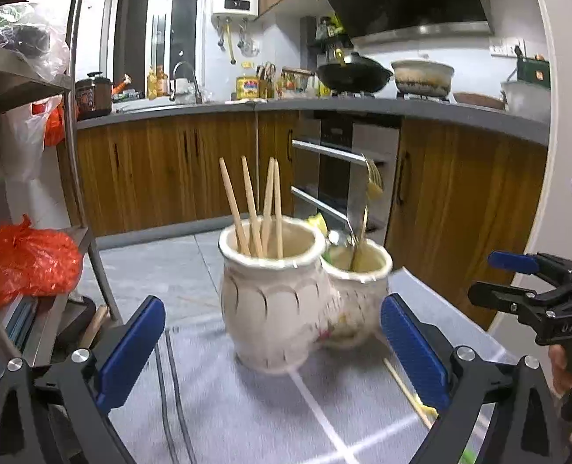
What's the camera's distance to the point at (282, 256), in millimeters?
248 millimeters

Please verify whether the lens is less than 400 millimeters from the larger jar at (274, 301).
yes

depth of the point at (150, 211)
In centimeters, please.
143.4 centimeters

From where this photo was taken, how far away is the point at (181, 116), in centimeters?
130.9 centimeters

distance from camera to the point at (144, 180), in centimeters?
134.9 centimeters

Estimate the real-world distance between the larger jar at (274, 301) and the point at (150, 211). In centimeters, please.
148.0 centimeters

